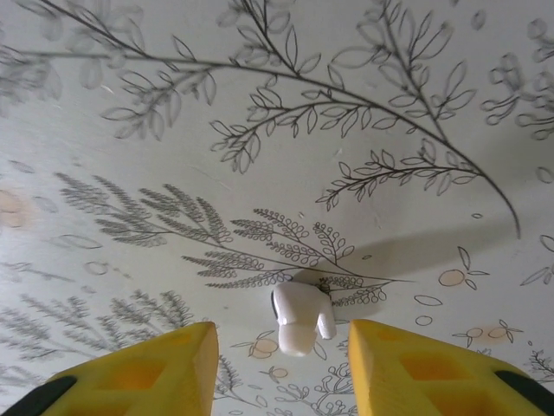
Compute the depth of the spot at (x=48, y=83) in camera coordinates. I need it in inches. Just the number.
3.0
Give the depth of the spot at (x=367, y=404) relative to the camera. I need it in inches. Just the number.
3.1
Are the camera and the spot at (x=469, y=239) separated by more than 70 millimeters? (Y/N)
Y
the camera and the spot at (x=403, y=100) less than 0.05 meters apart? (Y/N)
N
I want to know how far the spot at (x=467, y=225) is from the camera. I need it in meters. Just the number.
0.101
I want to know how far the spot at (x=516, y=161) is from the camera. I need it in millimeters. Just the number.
89
